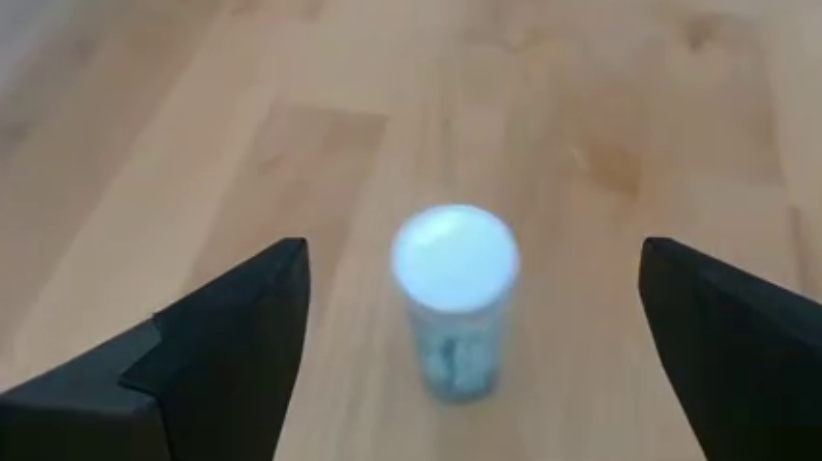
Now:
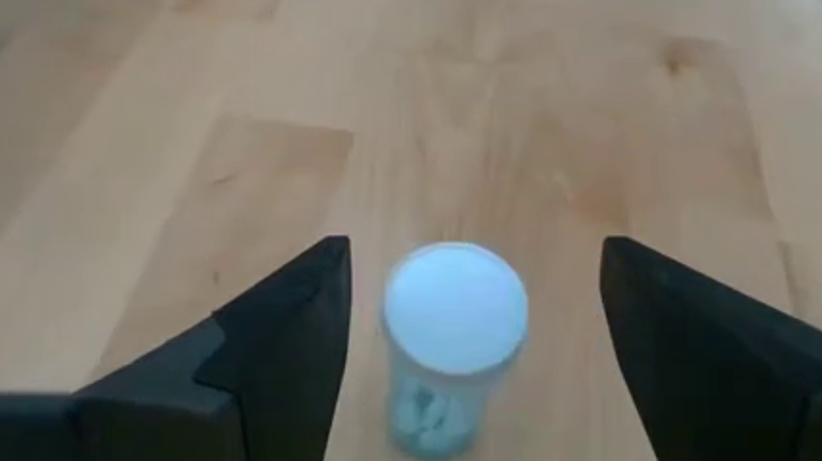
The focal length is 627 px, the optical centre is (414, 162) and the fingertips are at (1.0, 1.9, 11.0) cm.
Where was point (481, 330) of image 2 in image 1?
[474, 271]
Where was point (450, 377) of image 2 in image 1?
[454, 315]
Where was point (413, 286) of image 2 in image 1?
[417, 242]
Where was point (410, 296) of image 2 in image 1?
[414, 250]
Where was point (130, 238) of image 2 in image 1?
[192, 216]
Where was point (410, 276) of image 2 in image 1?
[413, 235]
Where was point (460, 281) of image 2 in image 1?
[456, 234]
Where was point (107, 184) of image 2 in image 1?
[173, 170]
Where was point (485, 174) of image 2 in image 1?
[506, 150]
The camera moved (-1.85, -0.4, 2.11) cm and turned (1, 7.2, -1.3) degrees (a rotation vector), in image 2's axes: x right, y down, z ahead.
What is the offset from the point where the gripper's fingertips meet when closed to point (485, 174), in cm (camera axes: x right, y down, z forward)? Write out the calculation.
Match in image 1: (506, 150)
Lens distortion: small
Corrected for the turn = (506, 150) rotated by (-1, -7.2, 1.3) degrees = (427, 162)
Disparity in x = 427 - 485 = -58 px
Pixels from centre = 427 - 414 = 13 px
Depth = (focal length * move right - pixels from centre * move ahead) / disparity = (627 * (-1.85) - 13 * 2.11) / (-58) = (-1159.95 - 27.43) / (-58) = -1187.38 / (-58) = 20.5 cm
Right of the camera = (x - centre x) * depth / focal length = (485 - 414) * 20.5 / 627 = 2.3 cm
Down from the camera = (y - centre y) * depth / focal length = (174 - 162) * 20.5 / 627 = 0.4 cm
From the fingertips = (right, down, depth) - fingertips = (2.3, 0.4, 20.5) - (1.0, 1.9, 11.0) = (1.3, -1.5, 9.5) cm
Would the fingertips close on that exact spot? no
